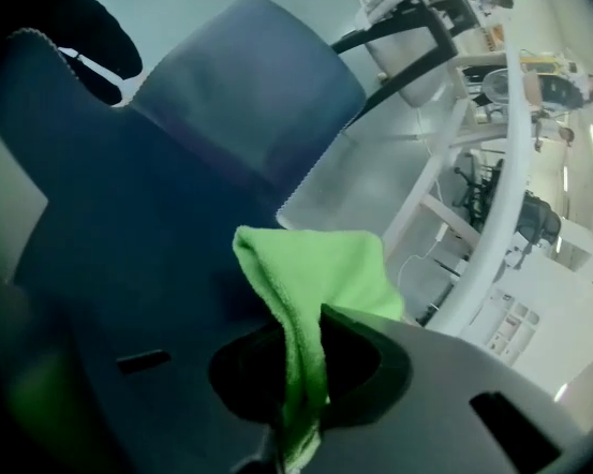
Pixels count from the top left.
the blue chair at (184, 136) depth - 22.0 centimeters
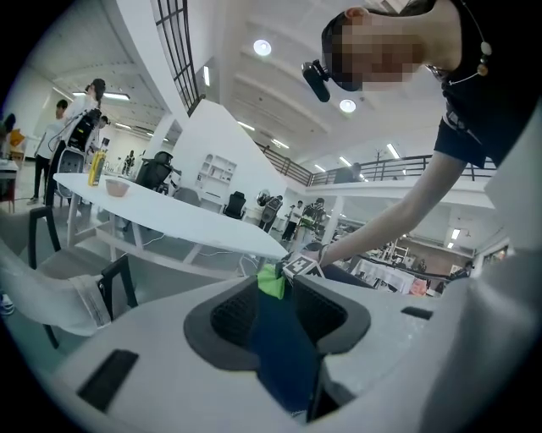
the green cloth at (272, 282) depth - 39.6 centimeters
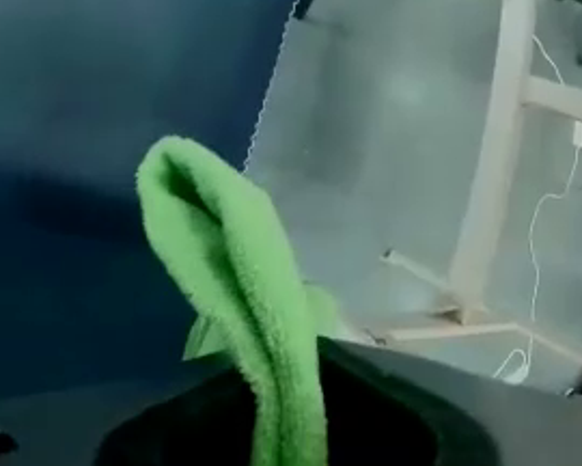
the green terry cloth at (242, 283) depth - 9.3 centimeters
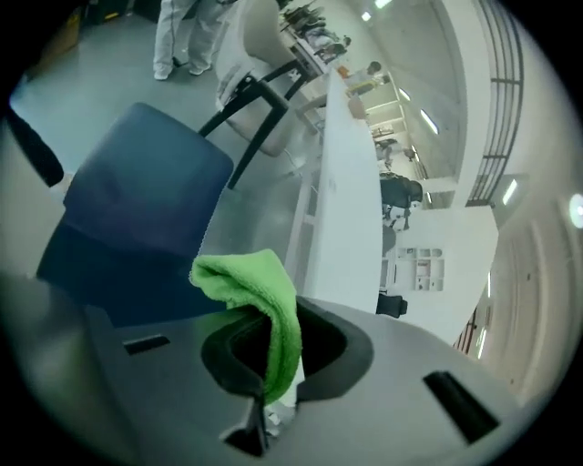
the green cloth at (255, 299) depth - 8.4 centimeters
